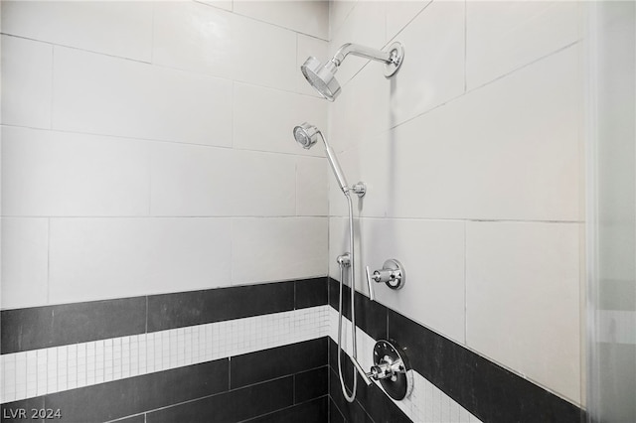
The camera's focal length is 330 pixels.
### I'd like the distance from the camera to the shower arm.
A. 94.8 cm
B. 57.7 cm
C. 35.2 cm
A.

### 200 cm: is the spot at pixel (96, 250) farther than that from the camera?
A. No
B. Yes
A.

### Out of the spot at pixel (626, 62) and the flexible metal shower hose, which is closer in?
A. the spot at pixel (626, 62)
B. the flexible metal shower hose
A.

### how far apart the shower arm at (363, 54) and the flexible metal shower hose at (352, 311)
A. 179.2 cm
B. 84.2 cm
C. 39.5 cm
B.

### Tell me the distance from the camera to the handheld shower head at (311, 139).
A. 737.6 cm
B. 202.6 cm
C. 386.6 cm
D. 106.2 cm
D.

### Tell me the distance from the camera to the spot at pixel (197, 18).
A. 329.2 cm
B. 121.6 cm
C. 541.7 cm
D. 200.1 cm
B.

